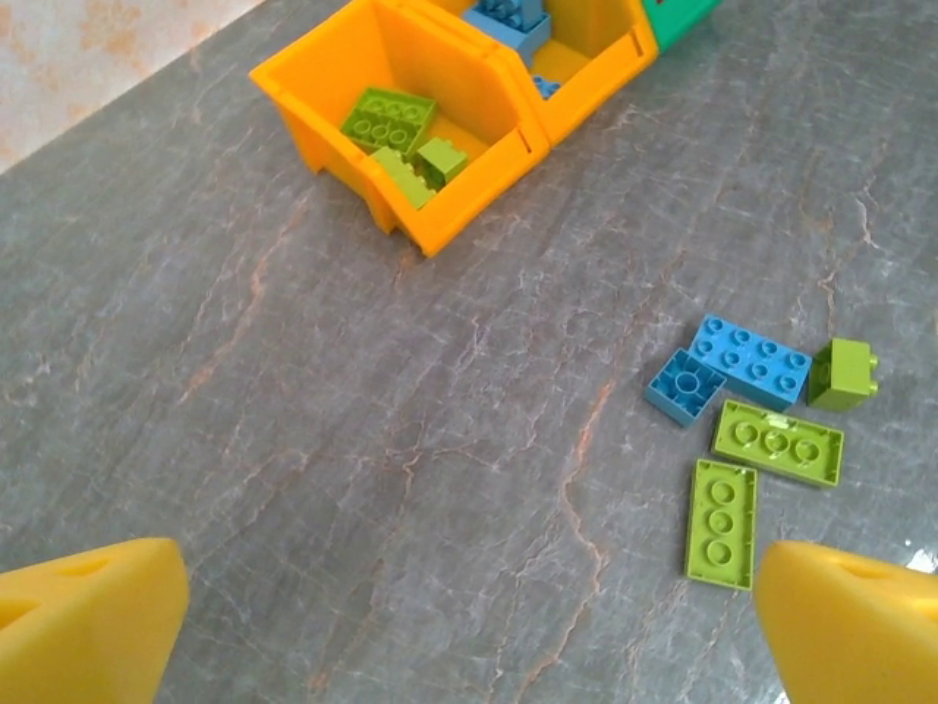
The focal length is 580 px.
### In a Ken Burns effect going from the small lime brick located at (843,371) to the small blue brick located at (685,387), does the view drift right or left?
left

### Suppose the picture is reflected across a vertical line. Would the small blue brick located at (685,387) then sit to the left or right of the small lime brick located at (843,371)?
right

